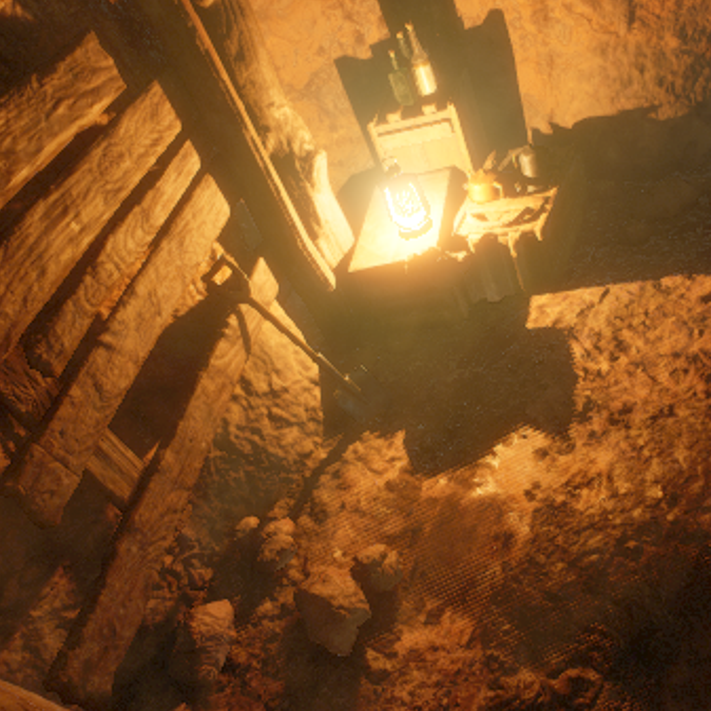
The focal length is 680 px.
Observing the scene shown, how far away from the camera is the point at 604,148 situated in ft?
16.4

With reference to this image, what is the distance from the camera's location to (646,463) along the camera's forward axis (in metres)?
3.06

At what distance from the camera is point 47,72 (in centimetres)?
293

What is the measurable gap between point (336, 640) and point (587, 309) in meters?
2.45

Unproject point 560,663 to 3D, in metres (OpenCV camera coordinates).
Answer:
(0.88, 1.33, 2.69)

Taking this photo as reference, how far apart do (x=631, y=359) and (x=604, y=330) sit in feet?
0.92

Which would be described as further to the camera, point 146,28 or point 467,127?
point 467,127

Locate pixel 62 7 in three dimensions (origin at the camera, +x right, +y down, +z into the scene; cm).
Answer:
(-126, -152, 342)

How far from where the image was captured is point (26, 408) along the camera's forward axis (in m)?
2.59

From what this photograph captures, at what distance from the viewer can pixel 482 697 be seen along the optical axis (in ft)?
9.09

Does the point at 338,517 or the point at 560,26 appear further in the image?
the point at 560,26

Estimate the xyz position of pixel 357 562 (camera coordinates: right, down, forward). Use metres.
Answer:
(0.03, 1.08, 3.42)

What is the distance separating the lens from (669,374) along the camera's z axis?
3580 millimetres

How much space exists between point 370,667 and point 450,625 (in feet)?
1.38

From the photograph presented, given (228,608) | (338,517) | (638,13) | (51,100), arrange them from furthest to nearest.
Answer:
(638,13), (338,517), (228,608), (51,100)

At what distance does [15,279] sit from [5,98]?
2.16 ft

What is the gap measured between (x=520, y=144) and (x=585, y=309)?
2.15 m

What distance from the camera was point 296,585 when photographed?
11.8 ft

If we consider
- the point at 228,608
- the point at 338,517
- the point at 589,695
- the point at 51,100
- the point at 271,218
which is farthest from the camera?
the point at 271,218

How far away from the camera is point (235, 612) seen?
360 centimetres

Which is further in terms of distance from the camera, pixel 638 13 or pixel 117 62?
pixel 638 13

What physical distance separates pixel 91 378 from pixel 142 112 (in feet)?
4.44

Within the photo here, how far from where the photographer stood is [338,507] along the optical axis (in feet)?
12.6
